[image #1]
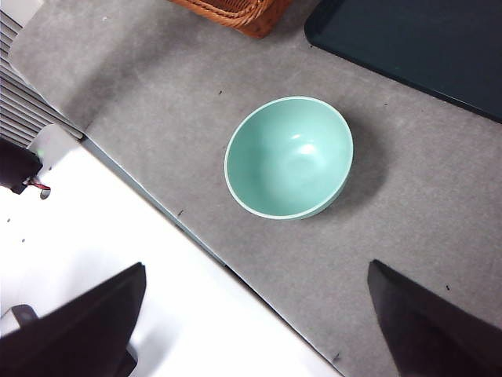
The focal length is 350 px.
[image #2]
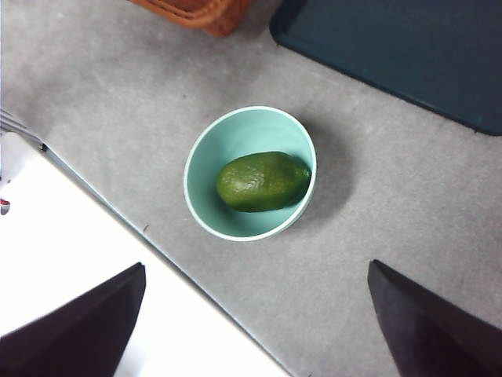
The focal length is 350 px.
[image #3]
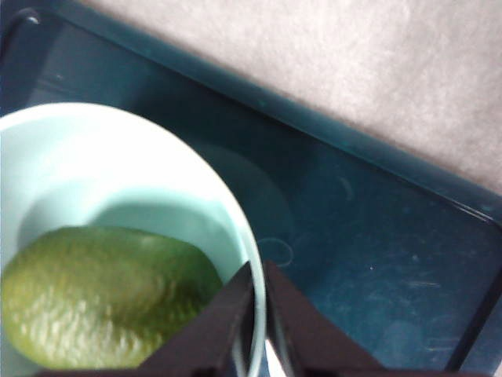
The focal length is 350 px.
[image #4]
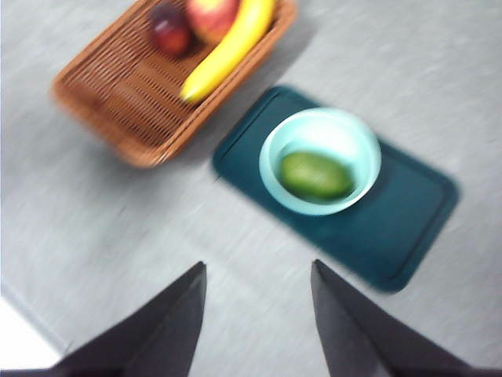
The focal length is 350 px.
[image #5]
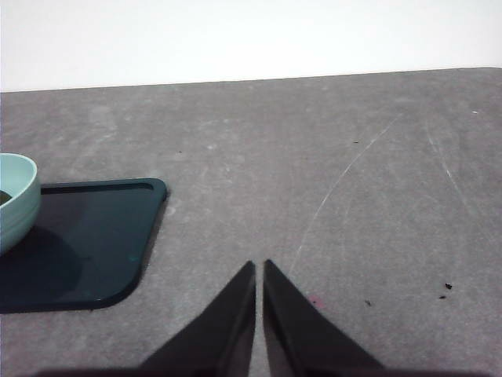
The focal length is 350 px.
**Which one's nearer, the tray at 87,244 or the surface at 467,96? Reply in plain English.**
Of the tray at 87,244 and the surface at 467,96, the one in front from the camera's view is the tray at 87,244.

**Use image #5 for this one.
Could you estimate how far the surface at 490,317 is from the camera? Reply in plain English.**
The z-distance from the camera to the surface at 490,317 is 0.233 metres.

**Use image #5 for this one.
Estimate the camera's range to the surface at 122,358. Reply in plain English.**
The surface at 122,358 has a depth from the camera of 0.220 metres.

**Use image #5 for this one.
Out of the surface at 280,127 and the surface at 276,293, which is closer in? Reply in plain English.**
When the surface at 280,127 and the surface at 276,293 are compared by distance to the camera, the closer is the surface at 276,293.

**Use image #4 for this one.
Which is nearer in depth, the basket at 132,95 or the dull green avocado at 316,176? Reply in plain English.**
Between the basket at 132,95 and the dull green avocado at 316,176, the one that comes first in depth is the dull green avocado.

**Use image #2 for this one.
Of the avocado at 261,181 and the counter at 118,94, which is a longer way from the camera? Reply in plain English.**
From the camera's viewpoint, the farther of the avocado at 261,181 and the counter at 118,94 is the counter.

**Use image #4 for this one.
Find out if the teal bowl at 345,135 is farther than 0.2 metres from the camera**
yes

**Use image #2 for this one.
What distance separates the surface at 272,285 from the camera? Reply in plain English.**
The camera sees the surface at 272,285 at a depth of 0.322 metres.

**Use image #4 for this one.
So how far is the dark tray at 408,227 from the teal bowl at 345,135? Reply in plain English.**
A string stretched from the dark tray at 408,227 to the teal bowl at 345,135 would measure 0.125 metres.

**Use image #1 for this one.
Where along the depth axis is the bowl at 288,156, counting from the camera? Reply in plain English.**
The depth of the bowl at 288,156 is 0.370 metres.

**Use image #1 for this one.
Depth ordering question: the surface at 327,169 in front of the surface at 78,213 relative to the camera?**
yes

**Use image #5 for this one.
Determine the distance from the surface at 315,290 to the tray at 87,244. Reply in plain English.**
The distance from the surface at 315,290 to the tray at 87,244 is 0.194 metres.

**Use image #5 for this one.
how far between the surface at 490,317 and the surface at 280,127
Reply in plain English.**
The actual distance between the surface at 490,317 and the surface at 280,127 is close to 0.333 metres.

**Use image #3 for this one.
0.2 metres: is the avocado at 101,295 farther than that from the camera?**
no

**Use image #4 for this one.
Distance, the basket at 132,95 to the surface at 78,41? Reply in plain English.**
A string stretched from the basket at 132,95 to the surface at 78,41 would measure 0.152 metres.

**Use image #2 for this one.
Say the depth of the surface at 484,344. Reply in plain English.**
The camera sees the surface at 484,344 at a depth of 0.072 metres.

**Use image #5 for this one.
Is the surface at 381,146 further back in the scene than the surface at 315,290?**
yes

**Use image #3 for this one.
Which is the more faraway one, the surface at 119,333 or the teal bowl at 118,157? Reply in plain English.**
Comparing how far the surface at 119,333 and the teal bowl at 118,157 are from the camera, the farther is the teal bowl at 118,157.

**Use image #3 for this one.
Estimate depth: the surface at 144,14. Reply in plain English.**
The camera sees the surface at 144,14 at a depth of 0.166 metres.

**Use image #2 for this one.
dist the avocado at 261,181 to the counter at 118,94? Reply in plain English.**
The distance of the avocado at 261,181 from the counter at 118,94 is about 0.267 metres.

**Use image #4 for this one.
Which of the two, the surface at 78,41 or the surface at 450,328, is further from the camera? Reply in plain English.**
Of the surface at 78,41 and the surface at 450,328, the one farther from the camera is the surface at 78,41.

